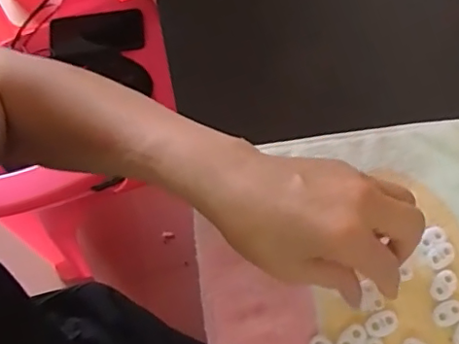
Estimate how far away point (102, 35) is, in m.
1.005
